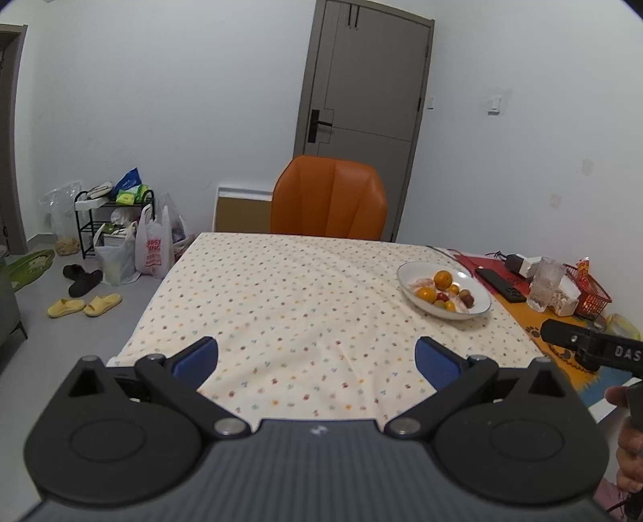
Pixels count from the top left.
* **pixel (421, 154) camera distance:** 2.0m
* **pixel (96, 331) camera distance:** 1.3m
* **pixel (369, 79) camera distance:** 1.8m
